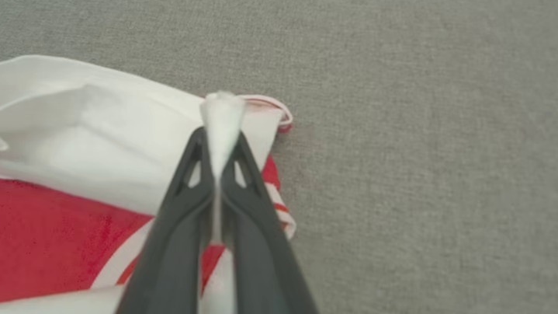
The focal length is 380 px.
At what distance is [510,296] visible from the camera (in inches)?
6.64

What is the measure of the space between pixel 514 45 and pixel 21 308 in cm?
27.7

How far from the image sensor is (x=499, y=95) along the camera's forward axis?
210 mm

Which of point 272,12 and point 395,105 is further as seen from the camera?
point 272,12

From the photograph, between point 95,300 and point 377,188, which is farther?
point 377,188

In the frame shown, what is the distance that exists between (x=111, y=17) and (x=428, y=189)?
20.8cm

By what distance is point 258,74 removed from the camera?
8.20 inches

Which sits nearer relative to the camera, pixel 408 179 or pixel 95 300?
pixel 95 300

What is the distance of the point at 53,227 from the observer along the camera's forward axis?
0.538 ft

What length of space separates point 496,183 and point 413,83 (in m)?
0.062

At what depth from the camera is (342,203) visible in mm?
180

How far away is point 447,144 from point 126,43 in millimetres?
185

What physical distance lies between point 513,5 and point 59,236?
28.5cm

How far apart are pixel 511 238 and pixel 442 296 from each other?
41 millimetres

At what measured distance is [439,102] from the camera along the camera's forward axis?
20.6 centimetres

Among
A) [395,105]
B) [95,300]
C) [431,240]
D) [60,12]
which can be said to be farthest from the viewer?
[60,12]

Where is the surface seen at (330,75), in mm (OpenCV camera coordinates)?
(28, -44, 210)

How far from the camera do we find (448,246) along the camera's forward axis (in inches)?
6.89

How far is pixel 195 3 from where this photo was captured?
236mm

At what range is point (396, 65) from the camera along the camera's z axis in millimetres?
216

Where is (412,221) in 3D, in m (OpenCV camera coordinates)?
(0.057, 0.028, 0.178)

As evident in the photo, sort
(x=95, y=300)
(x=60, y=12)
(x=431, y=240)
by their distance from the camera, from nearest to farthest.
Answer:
(x=95, y=300)
(x=431, y=240)
(x=60, y=12)

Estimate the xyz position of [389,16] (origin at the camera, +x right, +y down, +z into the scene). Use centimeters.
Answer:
(6.6, -8.5, 23.3)
